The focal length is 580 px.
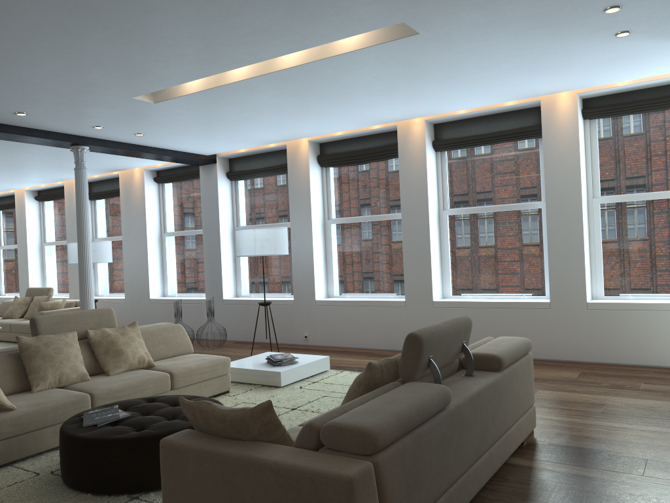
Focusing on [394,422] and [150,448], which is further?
[150,448]

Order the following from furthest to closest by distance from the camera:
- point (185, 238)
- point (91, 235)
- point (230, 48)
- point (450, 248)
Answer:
1. point (91, 235)
2. point (185, 238)
3. point (450, 248)
4. point (230, 48)

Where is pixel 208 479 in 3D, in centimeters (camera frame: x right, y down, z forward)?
(-53, 94, 241)

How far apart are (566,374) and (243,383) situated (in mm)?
3359

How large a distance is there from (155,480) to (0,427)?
4.28 feet

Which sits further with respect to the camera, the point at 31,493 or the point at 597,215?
the point at 597,215

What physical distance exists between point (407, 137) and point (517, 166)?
57.1 inches

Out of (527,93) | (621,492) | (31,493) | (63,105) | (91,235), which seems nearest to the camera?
(621,492)

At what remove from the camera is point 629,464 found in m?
3.53

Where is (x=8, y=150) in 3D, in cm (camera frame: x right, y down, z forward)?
(-457, -141, 812)

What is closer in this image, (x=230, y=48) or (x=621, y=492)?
(x=621, y=492)

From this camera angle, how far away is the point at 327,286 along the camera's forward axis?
874 cm

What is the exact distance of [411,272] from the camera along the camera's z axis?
762 centimetres

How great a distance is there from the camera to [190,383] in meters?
5.32

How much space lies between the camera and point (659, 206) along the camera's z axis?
250 inches

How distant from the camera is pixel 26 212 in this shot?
41.2ft

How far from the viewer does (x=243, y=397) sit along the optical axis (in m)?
5.56

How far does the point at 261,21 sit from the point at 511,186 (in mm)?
4294

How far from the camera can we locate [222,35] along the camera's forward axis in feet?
14.0

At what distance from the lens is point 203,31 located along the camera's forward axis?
164 inches

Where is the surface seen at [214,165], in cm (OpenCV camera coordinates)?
(-196, -140, 947)

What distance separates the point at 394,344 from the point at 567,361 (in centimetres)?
219

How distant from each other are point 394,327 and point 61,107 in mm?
4752
